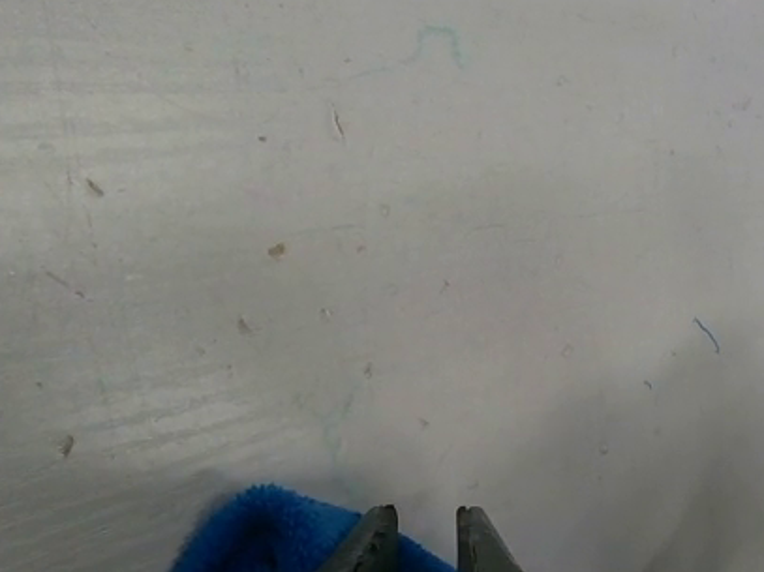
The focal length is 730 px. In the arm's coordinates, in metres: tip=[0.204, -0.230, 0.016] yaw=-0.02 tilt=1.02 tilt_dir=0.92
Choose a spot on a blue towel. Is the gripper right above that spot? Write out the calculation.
Blue towel: at (252, 552)
Where the gripper would land: (381, 506)
Error right in the picture: about -0.033 m
Error up in the picture: about -0.002 m
Picture right, in the arm's axes = (cos(yaw), sin(yaw)) = (cos(-0.02), sin(-0.02)) = (1.000, -0.020)
Picture up, in the arm's axes = (-sin(yaw), cos(yaw)) = (0.020, 1.000)
Move = error right * picture right + error up * picture up = -0.033 * (1.000, -0.020) + (-0.002) * (0.020, 1.000) = (-0.033, -0.001) m
Target = tip + move = (0.204, -0.230) + (-0.033, -0.001) = (0.171, -0.231) m
Distance to move = sqrt((-0.033)^2 + (-0.001)^2) = 0.033 m
Lined up (within 0.02 m)? 0.033 >= 0.02, so no
